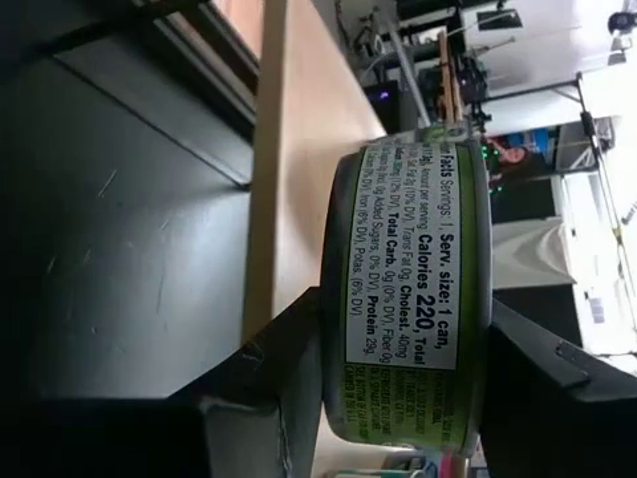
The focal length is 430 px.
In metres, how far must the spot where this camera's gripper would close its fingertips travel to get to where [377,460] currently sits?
0.147

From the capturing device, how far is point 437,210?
0.088m

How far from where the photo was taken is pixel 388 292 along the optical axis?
0.085 metres

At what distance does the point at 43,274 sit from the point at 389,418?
0.211 metres

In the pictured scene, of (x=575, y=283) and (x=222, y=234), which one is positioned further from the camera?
(x=575, y=283)

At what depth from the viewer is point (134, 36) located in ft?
1.020

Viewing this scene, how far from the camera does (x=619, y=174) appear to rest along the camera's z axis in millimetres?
3810

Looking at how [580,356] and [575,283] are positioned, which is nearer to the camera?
[580,356]

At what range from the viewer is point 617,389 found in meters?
0.056

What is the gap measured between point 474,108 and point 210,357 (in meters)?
3.710

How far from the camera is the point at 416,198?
3.54 inches

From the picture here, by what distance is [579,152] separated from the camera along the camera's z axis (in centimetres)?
394.8

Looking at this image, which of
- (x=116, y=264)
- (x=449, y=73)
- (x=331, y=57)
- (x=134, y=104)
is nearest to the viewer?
(x=331, y=57)

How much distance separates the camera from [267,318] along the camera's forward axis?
14.6 cm

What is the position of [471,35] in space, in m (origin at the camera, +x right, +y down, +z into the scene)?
(1.363, -1.814, 3.700)

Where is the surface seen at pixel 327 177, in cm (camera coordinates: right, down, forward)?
(0.4, -2.9, 20.6)

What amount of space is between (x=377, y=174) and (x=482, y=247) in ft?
0.093

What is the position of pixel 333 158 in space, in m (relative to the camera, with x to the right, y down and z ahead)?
(0.008, -0.040, 0.217)

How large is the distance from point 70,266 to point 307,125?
15.5 centimetres

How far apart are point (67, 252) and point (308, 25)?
0.575 feet

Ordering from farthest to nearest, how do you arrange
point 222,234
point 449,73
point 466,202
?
point 449,73 > point 222,234 > point 466,202

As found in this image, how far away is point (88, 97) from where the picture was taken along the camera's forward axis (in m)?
0.271

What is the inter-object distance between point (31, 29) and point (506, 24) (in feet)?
13.358

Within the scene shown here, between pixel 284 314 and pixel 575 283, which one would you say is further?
pixel 575 283

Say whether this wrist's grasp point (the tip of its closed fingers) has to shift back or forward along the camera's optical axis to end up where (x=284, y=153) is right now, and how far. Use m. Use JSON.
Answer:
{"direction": "forward", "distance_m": 0.060}

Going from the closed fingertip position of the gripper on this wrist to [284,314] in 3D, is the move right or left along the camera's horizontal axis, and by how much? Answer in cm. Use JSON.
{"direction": "left", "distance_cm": 2.7}

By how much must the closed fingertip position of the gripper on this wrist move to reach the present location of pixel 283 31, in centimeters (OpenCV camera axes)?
(-3.5, -10.6, 7.7)
